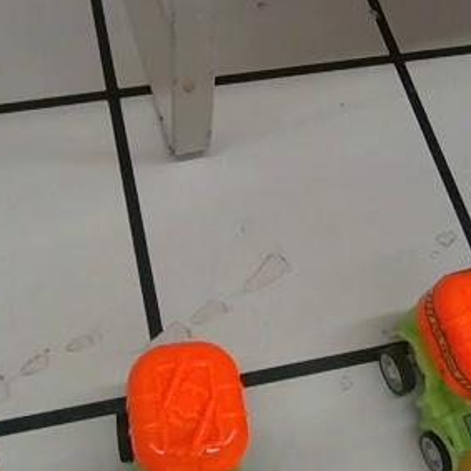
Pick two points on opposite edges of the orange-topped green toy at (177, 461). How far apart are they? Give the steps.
Real span ≈ 2.3 cm
Edges: (136, 466), (244, 454)
Span in pixels = √((244 − 136)² + (466 − 454)²) = 109 px
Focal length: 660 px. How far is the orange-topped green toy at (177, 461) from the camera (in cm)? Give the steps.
Distance from the camera = focal length × real span / span in pixels = 660 × 2.3 / 109 = 13.9 cm
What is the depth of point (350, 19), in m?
0.24
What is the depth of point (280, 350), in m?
0.18
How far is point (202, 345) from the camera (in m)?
0.14
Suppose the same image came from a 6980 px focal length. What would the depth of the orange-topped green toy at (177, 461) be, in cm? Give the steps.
Distance from the camera = focal length × real span / span in pixels = 6980 × 2.3 / 109 = 147.3 cm
